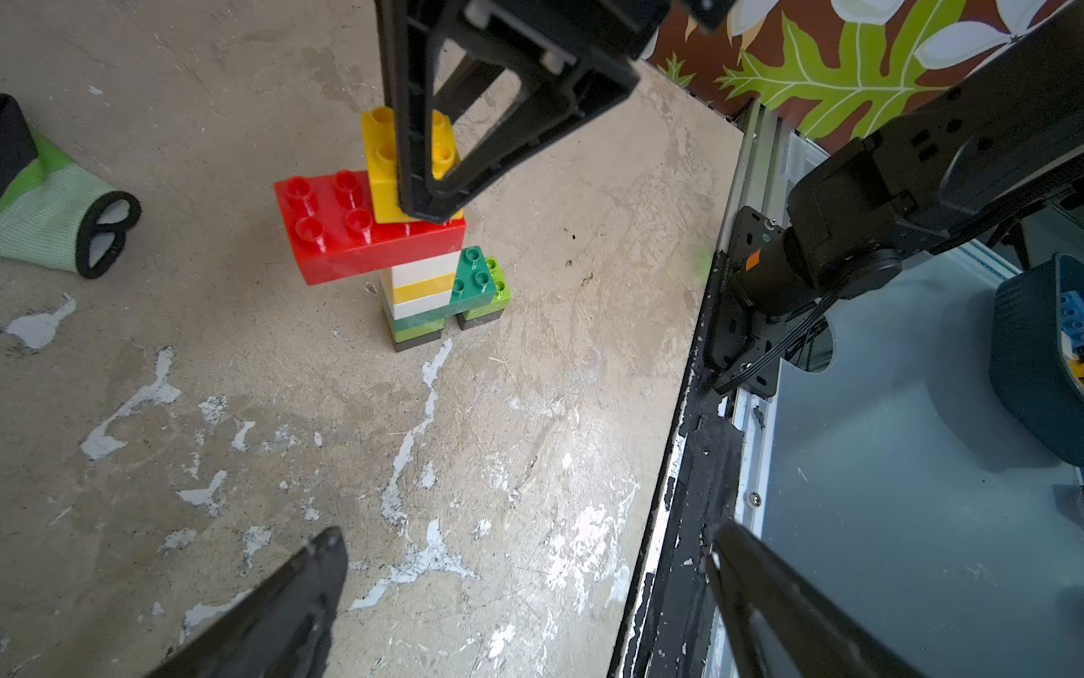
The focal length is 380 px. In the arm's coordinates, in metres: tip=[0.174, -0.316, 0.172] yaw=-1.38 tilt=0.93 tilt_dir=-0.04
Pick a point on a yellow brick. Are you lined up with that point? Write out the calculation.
Yellow brick: at (435, 286)
Spot straight below the gripper: (461, 528)
Offset right in the image ≈ -0.033 m
Offset up in the image ≈ 0.105 m
Image right, in the arm's axes = (cos(yaw), sin(yaw)) = (cos(-1.38), sin(-1.38)) = (0.190, -0.982)
Image up, in the arm's axes = (-sin(yaw), cos(yaw)) = (0.982, 0.190)
Move = offset right · image right + offset up · image up = -0.033 · (0.190, -0.982) + 0.105 · (0.982, 0.190) = (0.097, 0.052) m
Goal = tip + move = (0.174, -0.316) + (0.097, 0.052) = (0.271, -0.264) m
Length of the move = √(0.097² + 0.052²) = 0.110 m
Lined up (within 0.02 m)? 0.110 ≥ 0.02, so no
